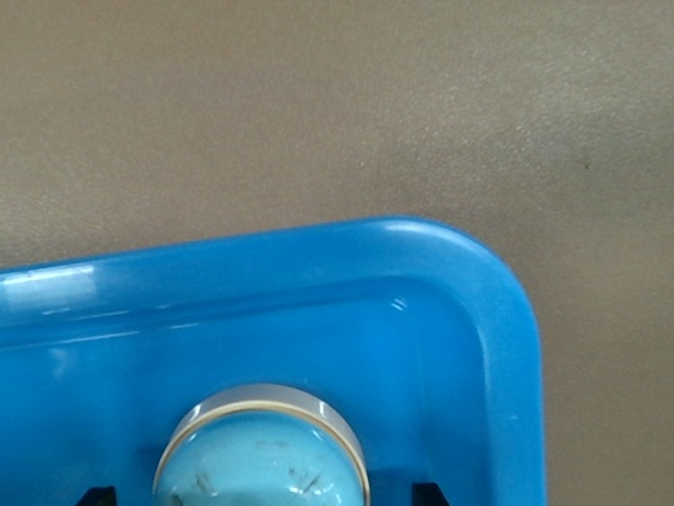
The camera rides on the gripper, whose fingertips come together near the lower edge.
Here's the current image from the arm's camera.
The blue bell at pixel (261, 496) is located 4 cm from the end effector's fingertips.
